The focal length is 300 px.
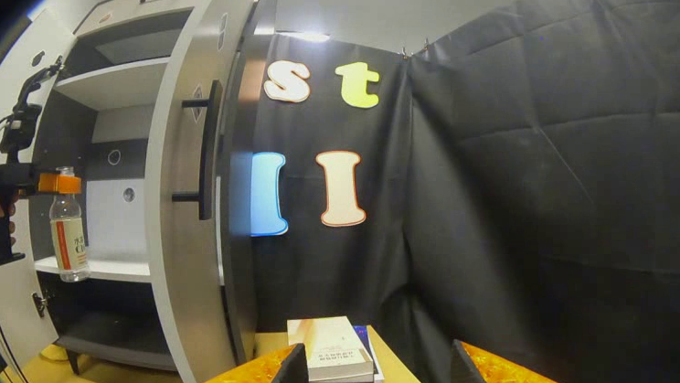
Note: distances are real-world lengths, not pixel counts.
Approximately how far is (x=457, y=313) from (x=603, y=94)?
87.8 cm

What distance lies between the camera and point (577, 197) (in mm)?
520

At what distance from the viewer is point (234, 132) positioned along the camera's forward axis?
481mm

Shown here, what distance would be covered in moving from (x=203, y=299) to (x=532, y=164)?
2.618 ft

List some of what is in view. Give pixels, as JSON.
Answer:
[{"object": "open cabinet door", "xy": [195, 190]}, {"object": "bottle", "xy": [69, 240]}]

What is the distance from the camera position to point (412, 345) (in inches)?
37.35

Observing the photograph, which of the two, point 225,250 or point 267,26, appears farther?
point 267,26

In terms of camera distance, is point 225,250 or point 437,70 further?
point 437,70

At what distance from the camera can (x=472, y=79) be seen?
0.88 metres

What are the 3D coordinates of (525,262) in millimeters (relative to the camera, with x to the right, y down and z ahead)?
(498, 209, 647)

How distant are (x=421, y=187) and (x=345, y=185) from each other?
292 millimetres

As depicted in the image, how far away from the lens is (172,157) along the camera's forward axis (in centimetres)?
23.3

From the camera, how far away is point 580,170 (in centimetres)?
51.3

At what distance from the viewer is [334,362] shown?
51.4cm

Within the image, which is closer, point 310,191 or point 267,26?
point 267,26

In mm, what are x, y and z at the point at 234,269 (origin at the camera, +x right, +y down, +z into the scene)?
(-192, 150, 477)

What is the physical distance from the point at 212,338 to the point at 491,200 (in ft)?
2.63

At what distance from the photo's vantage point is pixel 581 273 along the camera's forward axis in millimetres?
486
